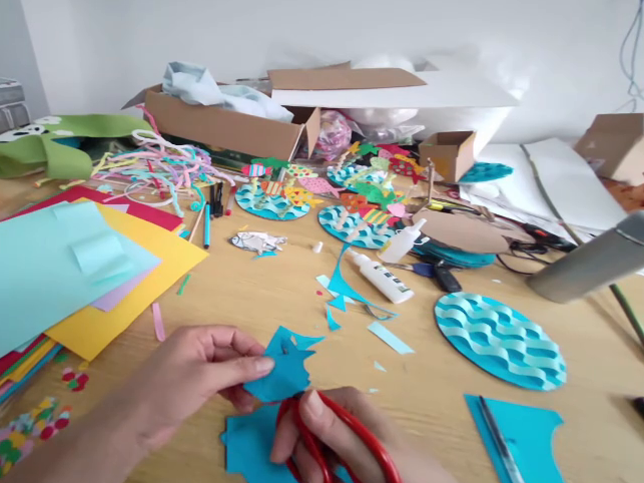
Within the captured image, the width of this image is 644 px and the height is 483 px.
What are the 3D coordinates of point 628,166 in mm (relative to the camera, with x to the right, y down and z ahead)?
(787, -284, 1029)

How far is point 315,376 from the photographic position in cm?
37.0

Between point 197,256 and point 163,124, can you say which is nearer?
point 197,256

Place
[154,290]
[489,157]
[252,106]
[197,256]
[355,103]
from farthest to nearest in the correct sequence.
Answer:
1. [489,157]
2. [355,103]
3. [252,106]
4. [197,256]
5. [154,290]

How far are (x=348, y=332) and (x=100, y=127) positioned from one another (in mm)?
597

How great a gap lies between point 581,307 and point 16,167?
0.96 metres

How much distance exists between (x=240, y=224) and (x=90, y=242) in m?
0.23

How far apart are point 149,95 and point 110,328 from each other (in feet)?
1.71

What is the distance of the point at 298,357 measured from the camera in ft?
0.88

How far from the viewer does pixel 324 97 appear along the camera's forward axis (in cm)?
63.6

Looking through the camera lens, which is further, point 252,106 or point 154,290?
point 252,106

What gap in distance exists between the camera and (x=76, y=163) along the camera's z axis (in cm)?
34.4

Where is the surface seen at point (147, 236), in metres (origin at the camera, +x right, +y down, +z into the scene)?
(-0.241, -0.005, 0.401)

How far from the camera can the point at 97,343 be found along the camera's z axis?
0.982 ft

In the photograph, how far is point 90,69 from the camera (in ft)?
2.89

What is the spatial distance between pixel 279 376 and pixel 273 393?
1.4cm

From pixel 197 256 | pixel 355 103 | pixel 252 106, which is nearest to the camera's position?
pixel 197 256

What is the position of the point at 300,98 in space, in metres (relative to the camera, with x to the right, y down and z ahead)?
(-0.040, -0.397, 0.613)

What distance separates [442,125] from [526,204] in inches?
13.29

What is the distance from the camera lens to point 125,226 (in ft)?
1.31

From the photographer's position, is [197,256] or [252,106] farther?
[252,106]

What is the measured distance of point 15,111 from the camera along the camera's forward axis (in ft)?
1.66

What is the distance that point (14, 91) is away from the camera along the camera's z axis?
475 millimetres
